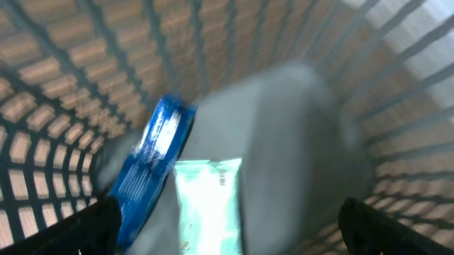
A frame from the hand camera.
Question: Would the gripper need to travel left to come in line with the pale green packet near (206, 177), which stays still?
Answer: Yes

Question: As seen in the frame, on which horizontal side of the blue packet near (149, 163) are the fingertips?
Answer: Right

